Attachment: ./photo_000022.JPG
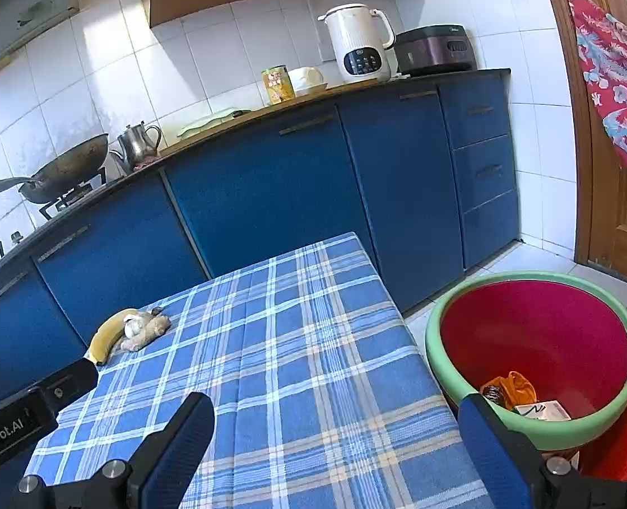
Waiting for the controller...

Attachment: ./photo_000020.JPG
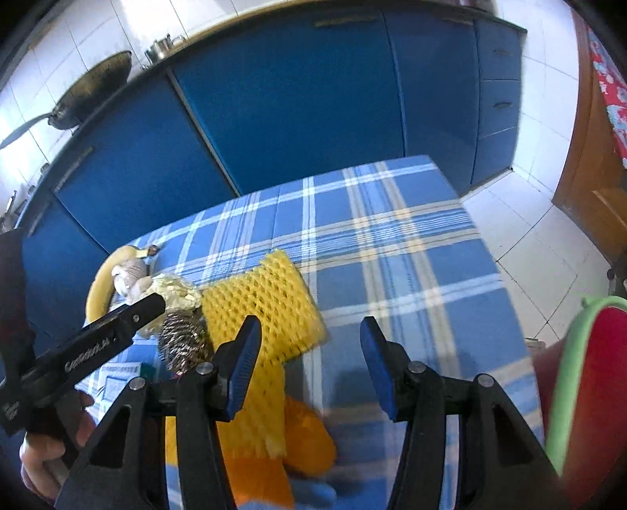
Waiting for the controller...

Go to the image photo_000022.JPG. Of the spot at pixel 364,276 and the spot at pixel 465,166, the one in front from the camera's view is the spot at pixel 364,276.
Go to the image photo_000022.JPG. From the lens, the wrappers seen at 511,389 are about 44.0 centimetres away.
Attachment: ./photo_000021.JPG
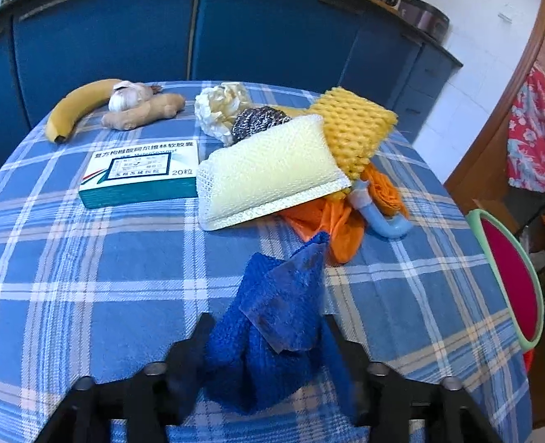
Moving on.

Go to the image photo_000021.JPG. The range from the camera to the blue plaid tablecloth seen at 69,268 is 12.1 centimetres.
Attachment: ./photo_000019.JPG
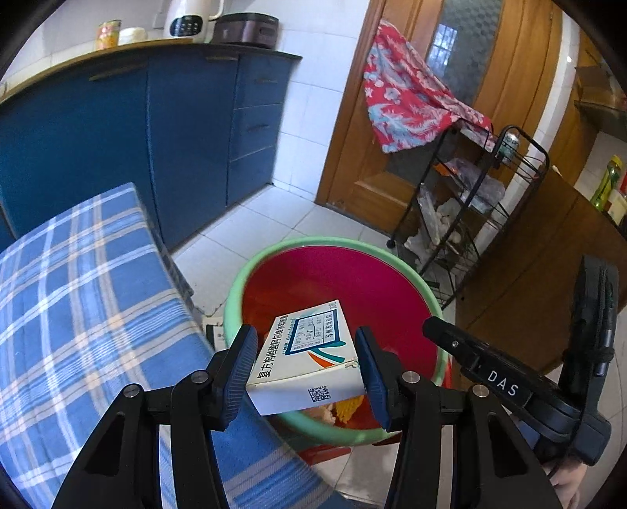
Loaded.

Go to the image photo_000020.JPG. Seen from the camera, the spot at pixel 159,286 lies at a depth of 17.7 centimetres.
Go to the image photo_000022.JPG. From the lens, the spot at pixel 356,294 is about 42.8 centimetres away.
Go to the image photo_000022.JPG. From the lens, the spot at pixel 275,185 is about 85.0 centimetres away.
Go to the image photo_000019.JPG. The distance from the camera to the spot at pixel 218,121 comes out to 73.6 centimetres.
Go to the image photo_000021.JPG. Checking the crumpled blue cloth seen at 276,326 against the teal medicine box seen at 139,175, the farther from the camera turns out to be the teal medicine box.
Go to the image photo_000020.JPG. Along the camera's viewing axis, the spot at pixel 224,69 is 32.0 centimetres out.
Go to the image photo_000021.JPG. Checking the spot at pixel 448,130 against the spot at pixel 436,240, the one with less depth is the spot at pixel 436,240.
